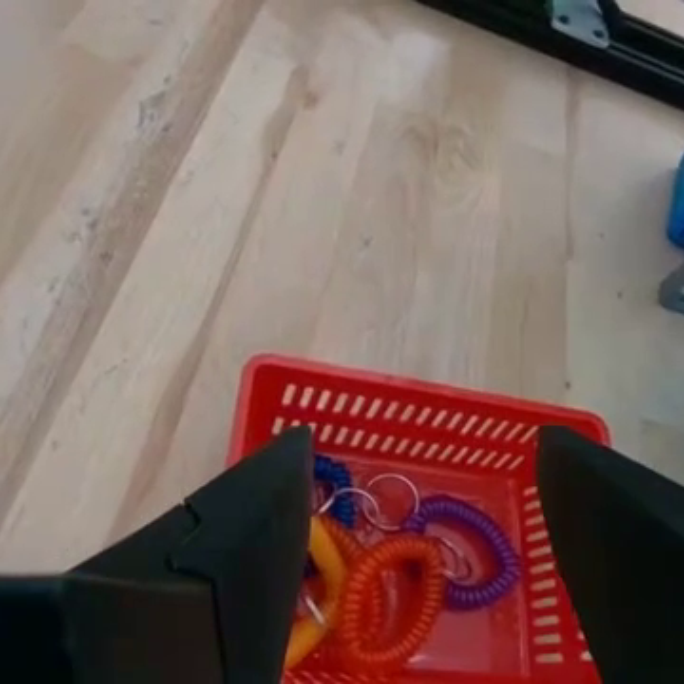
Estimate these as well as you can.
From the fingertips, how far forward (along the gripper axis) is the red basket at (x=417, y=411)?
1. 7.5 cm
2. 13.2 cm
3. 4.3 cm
2

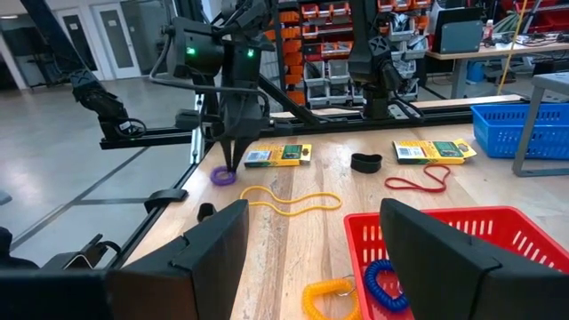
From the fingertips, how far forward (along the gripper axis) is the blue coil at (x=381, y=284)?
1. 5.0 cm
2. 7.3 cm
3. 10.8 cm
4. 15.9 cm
3

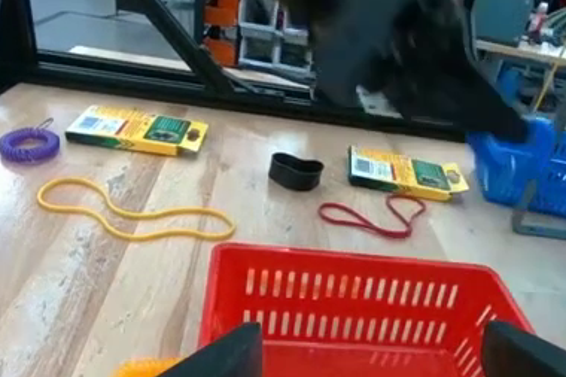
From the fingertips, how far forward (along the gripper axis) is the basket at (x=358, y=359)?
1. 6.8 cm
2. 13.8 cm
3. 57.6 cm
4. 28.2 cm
2

